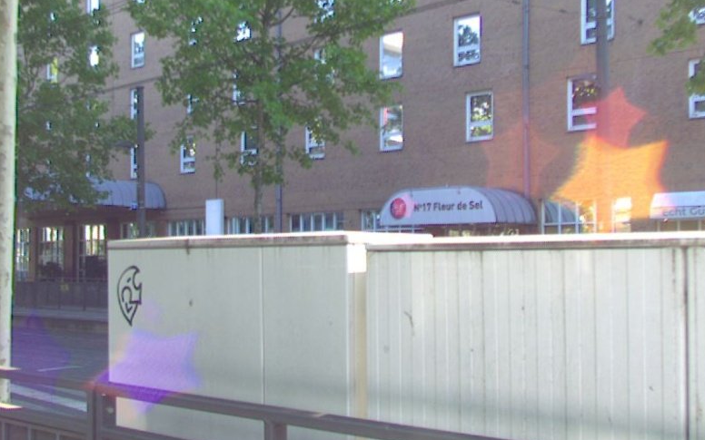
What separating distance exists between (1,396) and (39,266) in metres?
43.4

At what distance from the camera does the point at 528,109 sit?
104ft

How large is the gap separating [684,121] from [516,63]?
6159 millimetres

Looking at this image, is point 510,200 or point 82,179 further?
point 510,200

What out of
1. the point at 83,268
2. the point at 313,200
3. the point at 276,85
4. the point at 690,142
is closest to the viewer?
the point at 276,85

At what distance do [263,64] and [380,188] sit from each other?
14.7 meters

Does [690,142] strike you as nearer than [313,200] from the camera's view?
Yes

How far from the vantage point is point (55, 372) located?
525 inches

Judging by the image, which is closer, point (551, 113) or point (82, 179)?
point (82, 179)

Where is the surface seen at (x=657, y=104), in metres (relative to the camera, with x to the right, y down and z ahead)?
(9.31, -3.45, 29.09)

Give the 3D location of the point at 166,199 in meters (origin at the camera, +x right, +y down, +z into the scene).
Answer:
(-9.04, -0.97, 43.38)

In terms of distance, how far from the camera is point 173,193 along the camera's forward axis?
43.1 metres

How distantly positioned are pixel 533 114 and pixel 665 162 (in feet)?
15.6

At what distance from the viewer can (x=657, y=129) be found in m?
29.0

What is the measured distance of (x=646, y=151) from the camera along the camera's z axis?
29.2 meters

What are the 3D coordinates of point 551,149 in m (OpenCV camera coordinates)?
(6.59, -2.29, 31.19)

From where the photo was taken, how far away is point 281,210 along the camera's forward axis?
38675 millimetres

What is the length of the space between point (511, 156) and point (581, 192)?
2884 millimetres

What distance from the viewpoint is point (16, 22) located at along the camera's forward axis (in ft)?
13.7

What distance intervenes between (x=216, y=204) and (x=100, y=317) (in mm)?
38389

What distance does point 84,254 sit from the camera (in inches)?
1888

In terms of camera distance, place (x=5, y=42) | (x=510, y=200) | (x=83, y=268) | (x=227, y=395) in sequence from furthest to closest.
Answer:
(x=83, y=268), (x=510, y=200), (x=227, y=395), (x=5, y=42)

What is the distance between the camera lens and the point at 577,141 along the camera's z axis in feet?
101
